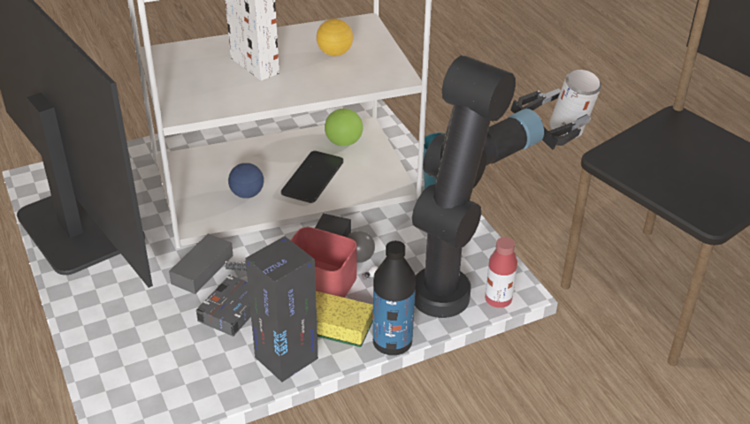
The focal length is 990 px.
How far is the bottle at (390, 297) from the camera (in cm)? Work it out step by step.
Real size ≈ 6.2 cm
Opposite edges: (373, 297), (413, 298)
Apparent size = √((413 − 373)² + (298 − 297)²) = 40 px
Depth = focal length × real size / apparent size = 990 × 6.2 / 40 = 153.4 cm
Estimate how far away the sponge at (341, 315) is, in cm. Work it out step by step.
Real size ≈ 7.4 cm
Opposite edges: (335, 341), (346, 298)
Apparent size = √((346 − 335)² + (341 − 298)²) = 44 px
Depth = focal length × real size / apparent size = 990 × 7.4 / 44 = 166.5 cm
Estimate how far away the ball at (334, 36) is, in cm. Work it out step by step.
Real size ≈ 6.4 cm
Opposite edges: (321, 50), (347, 24)
Apparent size = √((347 − 321)² + (50 − 24)²) = 37 px
Depth = focal length × real size / apparent size = 990 × 6.4 / 37 = 171.2 cm
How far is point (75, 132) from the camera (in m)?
1.57
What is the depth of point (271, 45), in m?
1.70
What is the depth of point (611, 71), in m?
3.80
